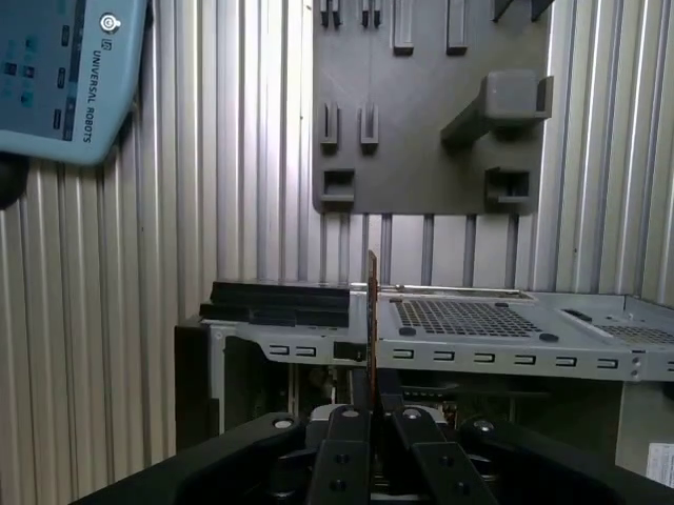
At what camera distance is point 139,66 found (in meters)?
0.385

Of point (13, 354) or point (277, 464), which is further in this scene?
point (13, 354)

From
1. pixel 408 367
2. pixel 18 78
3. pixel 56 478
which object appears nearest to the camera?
pixel 408 367

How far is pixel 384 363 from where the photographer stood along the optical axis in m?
0.228

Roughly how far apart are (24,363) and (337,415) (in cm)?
44.5

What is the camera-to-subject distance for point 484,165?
0.377 m

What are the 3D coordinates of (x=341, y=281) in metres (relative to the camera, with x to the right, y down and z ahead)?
(0.004, 0.023, 0.397)

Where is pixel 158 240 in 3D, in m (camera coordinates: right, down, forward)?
(-0.174, -0.016, 0.402)

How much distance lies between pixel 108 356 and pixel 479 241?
0.382 m

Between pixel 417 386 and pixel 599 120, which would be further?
pixel 599 120

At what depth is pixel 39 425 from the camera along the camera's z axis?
0.427m

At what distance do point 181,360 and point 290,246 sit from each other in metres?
0.179

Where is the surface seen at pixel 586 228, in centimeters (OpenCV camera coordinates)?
(23.0, -2.6, 38.2)

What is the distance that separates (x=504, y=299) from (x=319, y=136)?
0.208 metres

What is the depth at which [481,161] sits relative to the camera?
37.7 centimetres

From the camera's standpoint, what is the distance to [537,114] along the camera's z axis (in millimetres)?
335

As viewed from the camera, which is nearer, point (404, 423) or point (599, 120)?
point (404, 423)

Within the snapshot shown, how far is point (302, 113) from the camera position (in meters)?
0.384

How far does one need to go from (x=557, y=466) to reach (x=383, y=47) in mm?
362

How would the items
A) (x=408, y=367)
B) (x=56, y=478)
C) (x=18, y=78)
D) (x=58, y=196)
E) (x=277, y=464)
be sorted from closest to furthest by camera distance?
1. (x=277, y=464)
2. (x=408, y=367)
3. (x=18, y=78)
4. (x=58, y=196)
5. (x=56, y=478)

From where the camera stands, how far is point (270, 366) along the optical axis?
1.285ft

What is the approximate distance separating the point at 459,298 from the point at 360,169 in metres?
0.145

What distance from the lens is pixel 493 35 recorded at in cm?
36.3
